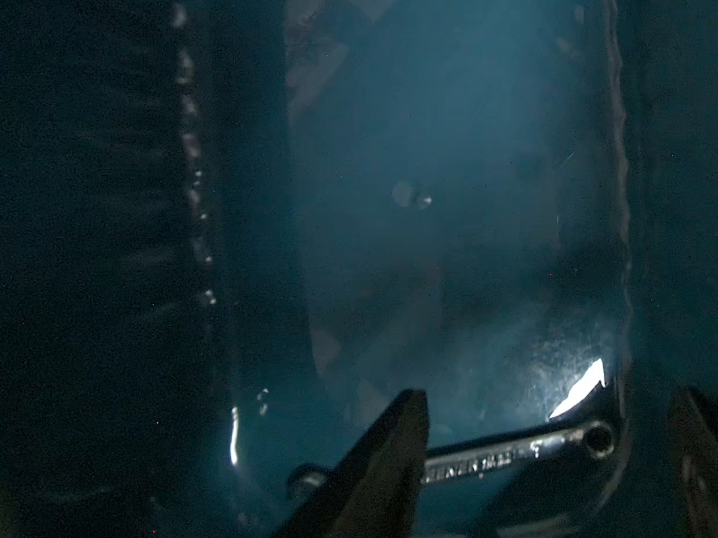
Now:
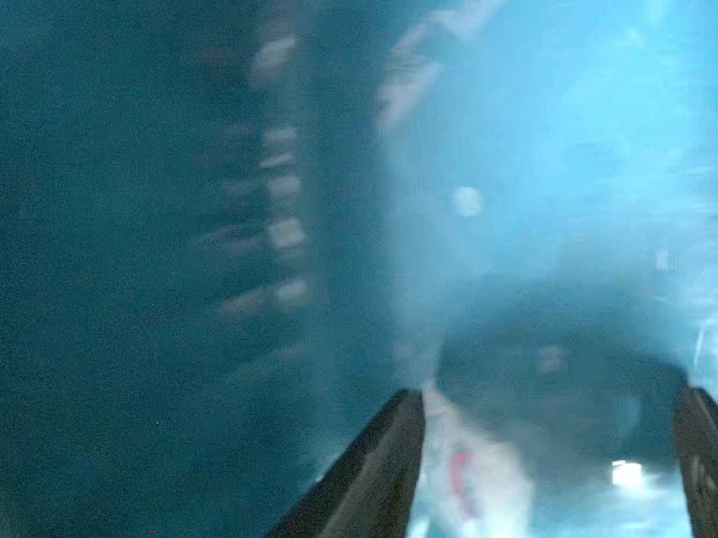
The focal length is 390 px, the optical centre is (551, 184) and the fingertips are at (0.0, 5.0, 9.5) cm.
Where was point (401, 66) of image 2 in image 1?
[307, 45]
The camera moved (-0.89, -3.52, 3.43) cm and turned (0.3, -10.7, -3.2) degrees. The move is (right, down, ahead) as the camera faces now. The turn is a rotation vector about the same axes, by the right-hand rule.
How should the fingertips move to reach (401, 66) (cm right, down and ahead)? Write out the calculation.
In image 1: (307, 45)
Lens distortion: small, but non-square pixels can throw off triangulation
Depth by eye ≈ 10.4 cm
Right of the camera = (x - centre x) · depth / focal length = (401 - 551) · 10.4 / 390 = -4.0 cm
Down from the camera = (y - centre y) · depth / focal length = (66 - 184) · 10.4 / 390 = -3.1 cm
Offset = (right, down, depth) - fingertips = (-4.0, -3.1, 10.4) - (0.0, 5.0, 9.5) = (-4.0, -8.1, 0.9) cm
Would the fingertips close on that exact spot? no
